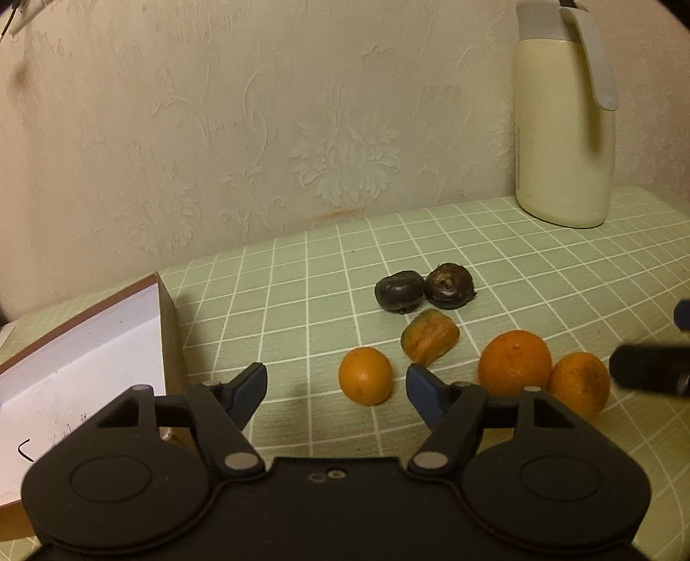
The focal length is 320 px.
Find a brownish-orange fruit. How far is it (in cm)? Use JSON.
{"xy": [431, 342], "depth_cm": 18.0}
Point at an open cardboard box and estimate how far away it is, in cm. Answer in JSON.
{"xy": [85, 346], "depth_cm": 26.3}
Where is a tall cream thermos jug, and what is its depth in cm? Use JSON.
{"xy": [562, 121], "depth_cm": 23.4}
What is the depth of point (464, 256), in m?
0.29
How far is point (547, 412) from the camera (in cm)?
7.5
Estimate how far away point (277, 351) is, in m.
0.23
